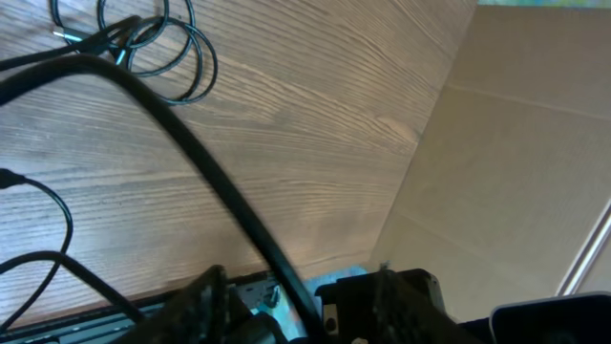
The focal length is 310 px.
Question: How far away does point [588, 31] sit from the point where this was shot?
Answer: 65.4 cm

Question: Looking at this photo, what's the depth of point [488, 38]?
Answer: 78.4 cm

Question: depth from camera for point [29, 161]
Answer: 30.5 cm

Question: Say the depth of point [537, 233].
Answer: 69.3 cm

